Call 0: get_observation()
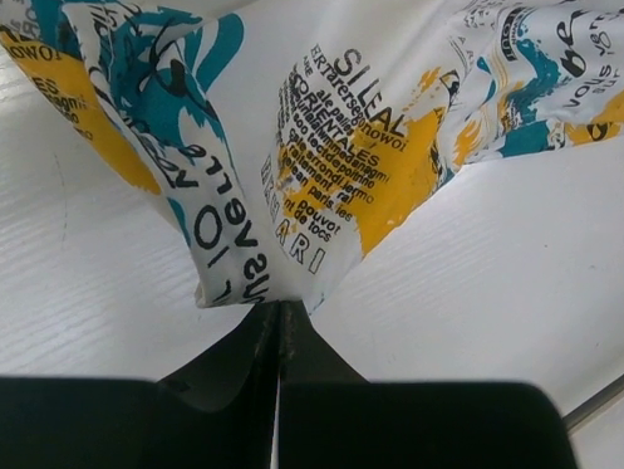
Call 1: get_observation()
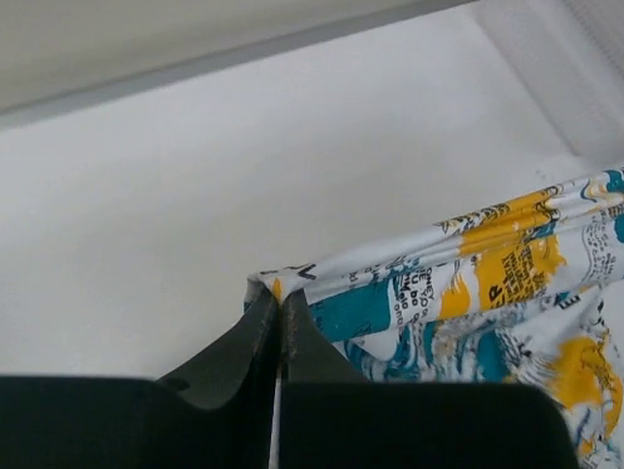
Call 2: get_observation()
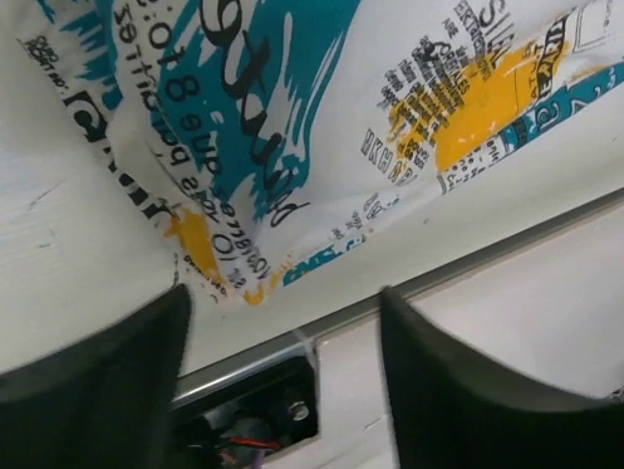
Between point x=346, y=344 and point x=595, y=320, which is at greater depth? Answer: Point x=595, y=320, it's more distant.
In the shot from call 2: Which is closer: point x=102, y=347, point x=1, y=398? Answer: Point x=1, y=398, it seems.
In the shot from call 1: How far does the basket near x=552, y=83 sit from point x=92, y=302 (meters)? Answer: My estimate is 0.669 m.
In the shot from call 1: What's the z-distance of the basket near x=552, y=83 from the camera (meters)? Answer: That's 0.713 m.
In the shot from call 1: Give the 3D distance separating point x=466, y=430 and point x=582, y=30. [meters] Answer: roughly 0.998 m
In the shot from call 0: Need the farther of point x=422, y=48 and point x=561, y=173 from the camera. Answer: Point x=561, y=173 is further.
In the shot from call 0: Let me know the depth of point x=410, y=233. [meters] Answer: Maybe 0.261 m.
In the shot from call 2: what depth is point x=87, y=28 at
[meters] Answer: Somewhere near 0.138 m.
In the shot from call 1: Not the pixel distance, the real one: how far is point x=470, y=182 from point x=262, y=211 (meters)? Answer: My estimate is 0.288 m.
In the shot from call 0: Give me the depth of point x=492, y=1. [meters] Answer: Approximately 0.213 m.
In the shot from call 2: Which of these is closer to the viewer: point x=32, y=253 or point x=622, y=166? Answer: Point x=32, y=253 sits closer.
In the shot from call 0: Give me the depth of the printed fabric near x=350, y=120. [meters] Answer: About 0.189 m from the camera.
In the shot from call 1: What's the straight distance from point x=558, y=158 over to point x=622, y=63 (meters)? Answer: I get 0.248 m.
